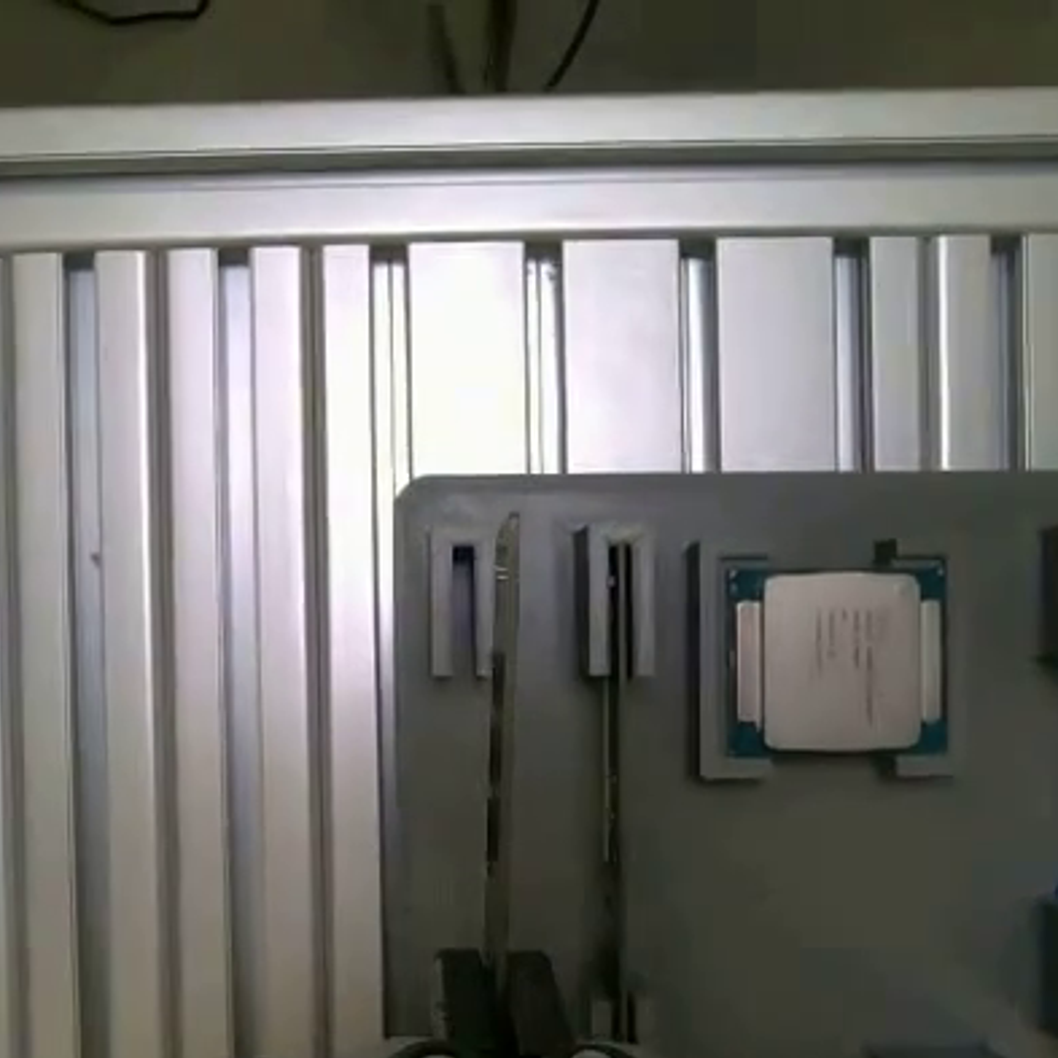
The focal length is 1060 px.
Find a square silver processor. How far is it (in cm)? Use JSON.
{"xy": [838, 652], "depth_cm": 25.1}
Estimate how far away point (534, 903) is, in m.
0.266
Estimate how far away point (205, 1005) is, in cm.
27.3
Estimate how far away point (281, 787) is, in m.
0.272
